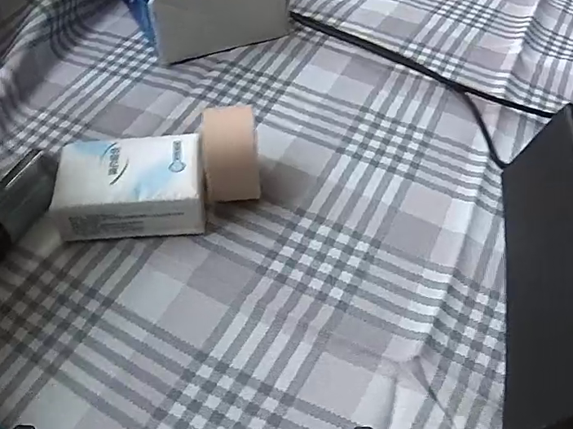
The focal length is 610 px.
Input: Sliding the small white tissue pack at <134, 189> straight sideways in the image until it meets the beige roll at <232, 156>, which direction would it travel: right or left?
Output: right
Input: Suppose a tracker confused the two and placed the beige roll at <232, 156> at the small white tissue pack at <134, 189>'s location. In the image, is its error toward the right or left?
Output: left
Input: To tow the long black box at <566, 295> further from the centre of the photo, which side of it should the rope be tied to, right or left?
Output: right
